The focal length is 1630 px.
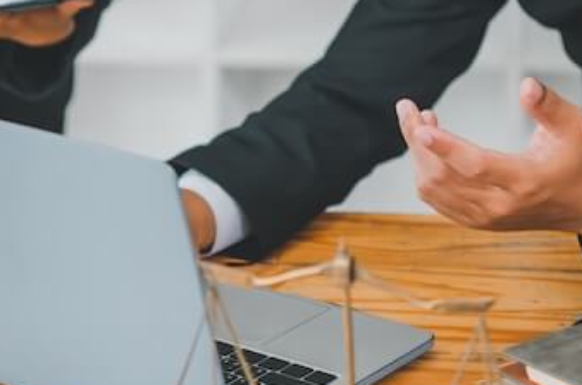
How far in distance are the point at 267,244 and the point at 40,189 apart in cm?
43

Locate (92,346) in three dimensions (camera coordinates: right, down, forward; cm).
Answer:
(-13, 10, 109)

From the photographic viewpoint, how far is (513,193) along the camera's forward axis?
4.14ft

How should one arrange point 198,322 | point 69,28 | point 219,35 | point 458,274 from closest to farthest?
1. point 198,322
2. point 458,274
3. point 69,28
4. point 219,35

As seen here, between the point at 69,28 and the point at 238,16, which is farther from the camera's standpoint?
the point at 238,16

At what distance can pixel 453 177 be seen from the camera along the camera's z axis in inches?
49.5

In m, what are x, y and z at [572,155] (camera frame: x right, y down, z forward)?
(0.22, -0.03, 1.27)

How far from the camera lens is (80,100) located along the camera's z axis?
10.6 ft

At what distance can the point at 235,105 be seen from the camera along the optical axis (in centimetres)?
302

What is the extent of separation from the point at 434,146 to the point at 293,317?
0.56ft

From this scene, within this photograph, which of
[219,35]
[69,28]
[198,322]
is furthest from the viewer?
[219,35]

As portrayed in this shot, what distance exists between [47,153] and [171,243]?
0.34ft

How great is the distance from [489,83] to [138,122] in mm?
696

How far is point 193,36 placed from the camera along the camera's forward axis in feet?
9.42

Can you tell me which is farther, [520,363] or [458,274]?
[458,274]

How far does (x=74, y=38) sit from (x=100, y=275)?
1.00 m

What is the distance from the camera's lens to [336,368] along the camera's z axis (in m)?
1.18

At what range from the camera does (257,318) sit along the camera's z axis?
4.13ft

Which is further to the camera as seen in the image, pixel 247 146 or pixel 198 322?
pixel 247 146

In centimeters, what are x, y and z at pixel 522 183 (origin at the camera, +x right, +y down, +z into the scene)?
(18, -1, 125)

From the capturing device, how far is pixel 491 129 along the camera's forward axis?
321 cm

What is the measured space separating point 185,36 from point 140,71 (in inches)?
12.7

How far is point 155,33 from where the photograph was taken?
2905 mm
